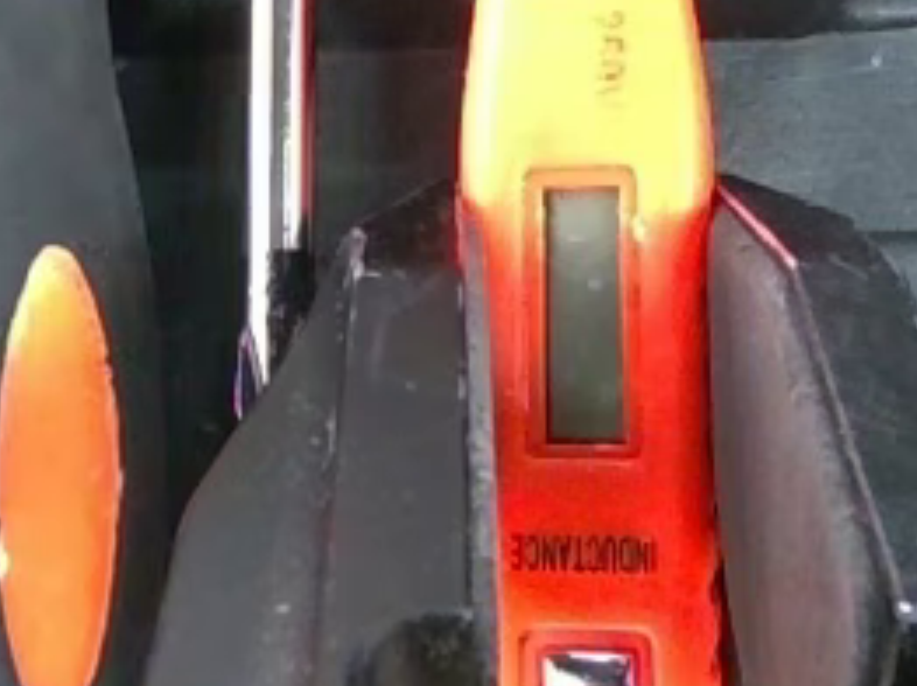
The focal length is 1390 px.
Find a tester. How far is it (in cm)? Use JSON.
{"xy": [565, 12], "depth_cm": 9.3}
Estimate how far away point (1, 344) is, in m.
0.090
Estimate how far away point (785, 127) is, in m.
0.113
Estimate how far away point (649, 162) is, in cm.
9.1
